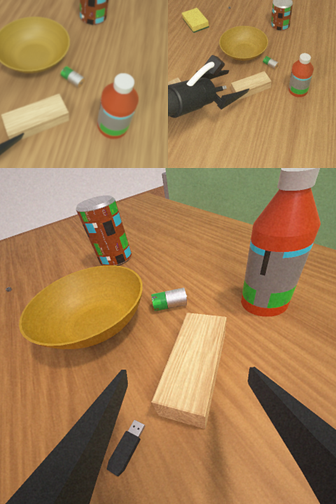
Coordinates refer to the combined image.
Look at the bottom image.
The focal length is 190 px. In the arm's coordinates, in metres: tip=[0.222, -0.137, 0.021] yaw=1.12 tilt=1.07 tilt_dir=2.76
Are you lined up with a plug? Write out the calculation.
Plug: pixel (125, 448)
Where the gripper would land if lowered straight down: (191, 399)
Offset right in the image ≈ -0.063 m
Offset up in the image ≈ -0.030 m
Image right, in the arm's axes = (cos(yaw), sin(yaw)) = (cos(1.12), sin(1.12)) = (0.436, 0.900)
Image up, in the arm's axes = (-sin(yaw), cos(yaw)) = (-0.900, 0.436)
Move = offset right · image right + offset up · image up = -0.063 · (0.436, 0.900) + (-0.030) · (-0.900, 0.436) = (0.000, -0.070) m
Target = tip + move = (0.222, -0.137) + (0.000, -0.070) = (0.222, -0.207) m
Distance to move = √(0.000² + (-0.070)²) = 0.070 m
Lined up (within 0.02 m)? 0.070 ≥ 0.02, so no
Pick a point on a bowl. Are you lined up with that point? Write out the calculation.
Bowl: pixel (83, 307)
Where the gripper would land if lowered straight down: (191, 399)
Offset right in the image ≈ -0.168 m
Offset up in the image ≈ 0.188 m
Image right, in the arm's axes = (cos(yaw), sin(yaw)) = (cos(1.12), sin(1.12)) = (0.436, 0.900)
Image up, in the arm's axes = (-sin(yaw), cos(yaw)) = (-0.900, 0.436)
Move = offset right · image right + offset up · image up = -0.168 · (0.436, 0.900) + 0.188 · (-0.900, 0.436) = (-0.242, -0.069) m
Target = tip + move = (0.222, -0.137) + (-0.242, -0.069) = (-0.020, -0.206) m
Distance to move = √((-0.242)² + (-0.069)²) = 0.252 m
Lined up (within 0.02 m)? 0.252 ≥ 0.02, so no
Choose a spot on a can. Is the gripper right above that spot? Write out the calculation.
Can: pixel (104, 229)
Where the gripper would land if lowered straight down: (191, 399)
Offset right in the image ≈ -0.130 m
Offset up in the image ≈ 0.323 m
Image right, in the arm's axes = (cos(yaw), sin(yaw)) = (cos(1.12), sin(1.12)) = (0.436, 0.900)
Image up, in the arm's axes = (-sin(yaw), cos(yaw)) = (-0.900, 0.436)
Move = offset right · image right + offset up · image up = -0.130 · (0.436, 0.900) + 0.323 · (-0.900, 0.436) = (-0.347, 0.024) m
Target = tip + move = (0.222, -0.137) + (-0.347, 0.024) = (-0.125, -0.113) m
Distance to move = √((-0.347)² + 0.024²) = 0.348 m
Lined up (within 0.02 m)? 0.348 ≥ 0.02, so no
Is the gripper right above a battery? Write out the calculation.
Battery: pixel (169, 299)
Where the gripper would land if lowered straight down: (191, 399)
Offset right in the image ≈ -0.019 m
Offset up in the image ≈ 0.159 m
Image right, in the arm's axes = (cos(yaw), sin(yaw)) = (cos(1.12), sin(1.12)) = (0.436, 0.900)
Image up, in the arm's axes = (-sin(yaw), cos(yaw)) = (-0.900, 0.436)
Move = offset right · image right + offset up · image up = -0.019 · (0.436, 0.900) + 0.159 · (-0.900, 0.436) = (-0.151, 0.052) m
Target = tip + move = (0.222, -0.137) + (-0.151, 0.052) = (0.071, -0.085) m
Distance to move = √((-0.151)² + 0.052²) = 0.160 m
Lined up (within 0.02 m)? 0.160 ≥ 0.02, so no
